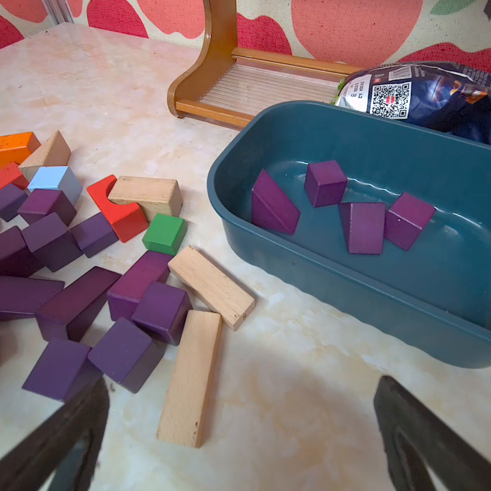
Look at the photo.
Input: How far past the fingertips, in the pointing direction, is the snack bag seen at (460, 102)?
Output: 20.1 centimeters.
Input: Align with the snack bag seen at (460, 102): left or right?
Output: right
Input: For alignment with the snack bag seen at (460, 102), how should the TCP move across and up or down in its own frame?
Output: Right: 19.0 centimeters, then up: 7.8 centimeters.
